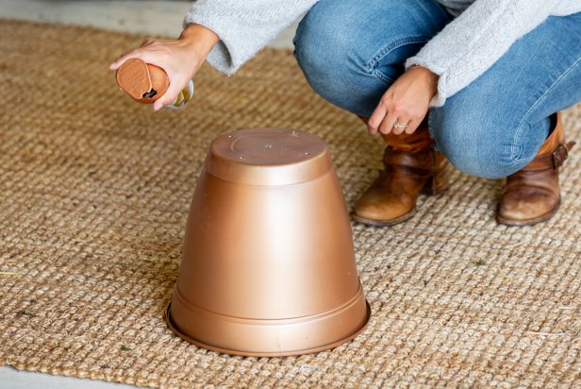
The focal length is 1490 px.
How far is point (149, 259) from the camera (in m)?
2.36
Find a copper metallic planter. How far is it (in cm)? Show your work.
Position in the image: (268, 251)
Edge pixels: (266, 355), (270, 128)
Apparent size = sqrt((270 - 266)^2 + (355 - 128)^2) = 227 px
Actual size ≈ 31.3 cm
Depth = focal length * actual size / apparent size = 1490 * 31.3 / 227 = 205.4 cm
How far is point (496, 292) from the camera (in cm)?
226.4
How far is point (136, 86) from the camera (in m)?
2.05
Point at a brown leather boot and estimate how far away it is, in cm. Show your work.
Position in the image: (536, 183)
Edge pixels: (513, 225), (560, 116)
Apparent size = sqrt((560 - 513)^2 + (225 - 116)^2) = 119 px
Actual size ≈ 19.8 cm
Depth = focal length * actual size / apparent size = 1490 * 19.8 / 119 = 247.9 cm
